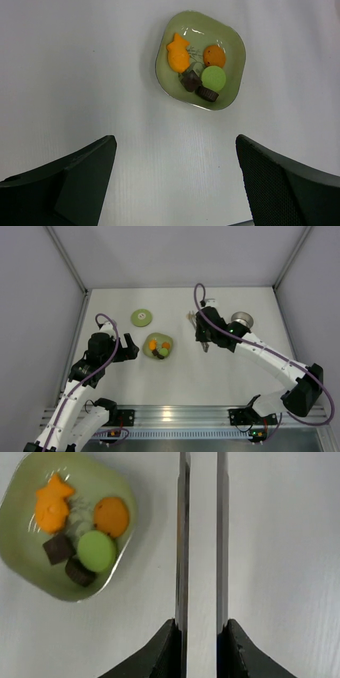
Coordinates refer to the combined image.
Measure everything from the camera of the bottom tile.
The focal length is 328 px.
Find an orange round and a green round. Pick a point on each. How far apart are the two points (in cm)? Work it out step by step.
Orange round: at (111, 516), depth ≈ 34.1 cm
Green round: at (96, 550), depth ≈ 34.1 cm
Gap in the image plane ≈ 3.9 cm
Depth gap = 34.1 - 34.1 = 0.0 cm
Total distance = √(gap in the image plane² + depth gap²) = √(3.9² + 0.0²) = 3.9 cm
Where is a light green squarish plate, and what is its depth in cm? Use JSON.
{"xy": [11, 547], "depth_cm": 34.8}
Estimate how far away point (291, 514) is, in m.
0.325
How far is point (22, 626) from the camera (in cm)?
37.8
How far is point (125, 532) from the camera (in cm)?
34.4
